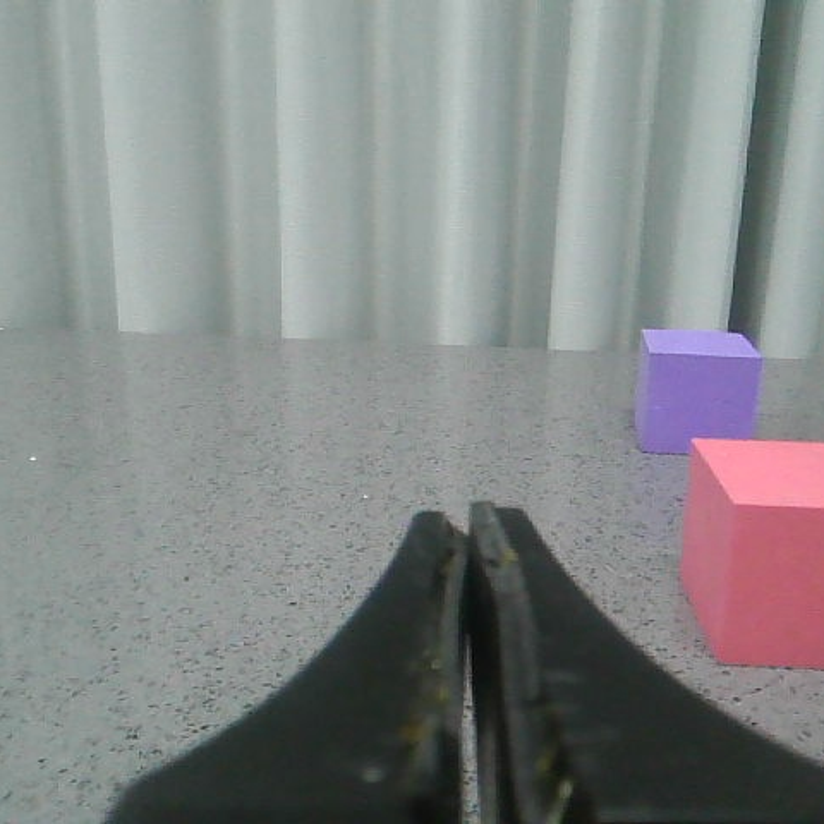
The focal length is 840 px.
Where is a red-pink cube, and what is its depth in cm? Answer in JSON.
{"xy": [800, 536], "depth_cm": 27.7}
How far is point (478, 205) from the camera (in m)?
0.693
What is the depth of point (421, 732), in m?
0.066
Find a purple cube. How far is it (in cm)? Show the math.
Location: (697, 387)
Edge pixels: (637, 391), (757, 391)
Span in the image = 757 − 637 = 120 px
Real span ≈ 6.5 cm
Depth = focal length × real span ÷ span in the image = 840 × 6.5 ÷ 120 = 45.5 cm
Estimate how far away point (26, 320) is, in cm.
75.5
